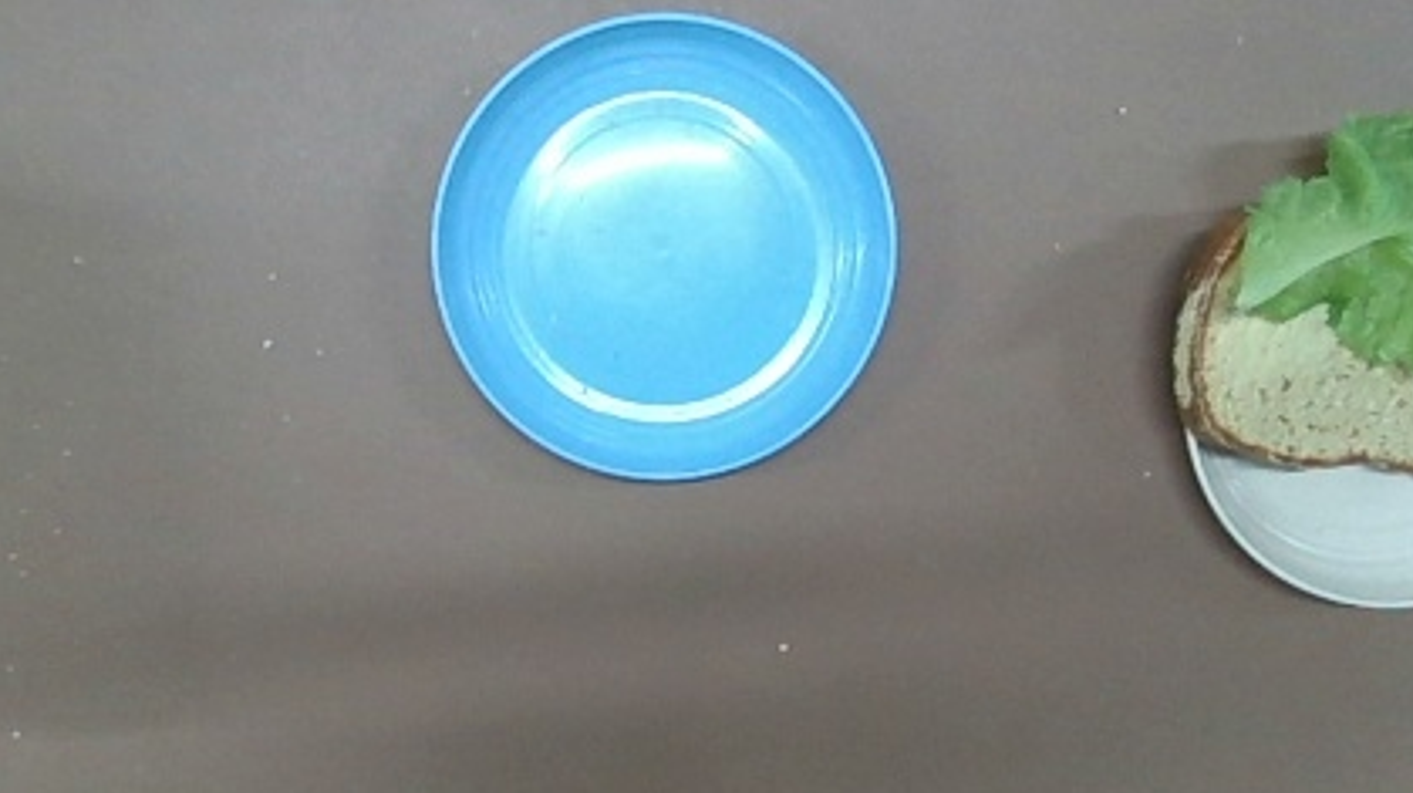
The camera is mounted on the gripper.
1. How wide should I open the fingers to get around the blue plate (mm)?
199
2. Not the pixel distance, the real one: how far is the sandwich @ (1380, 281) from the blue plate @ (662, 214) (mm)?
307
